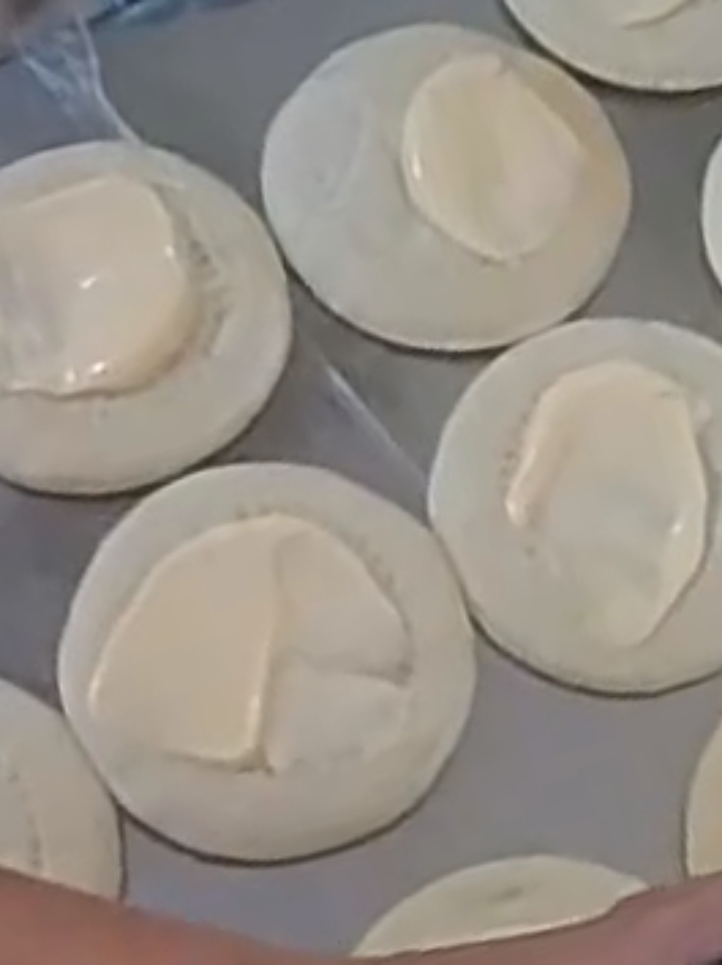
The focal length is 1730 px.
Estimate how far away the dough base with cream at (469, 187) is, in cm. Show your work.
Opposite edges: (260, 185), (631, 185)
Physical size ≈ 15.0 cm
Apparent size = 631 − 260 = 371 px
Depth = focal length × physical size / apparent size = 1730 × 15.0 / 371 = 69.9 cm
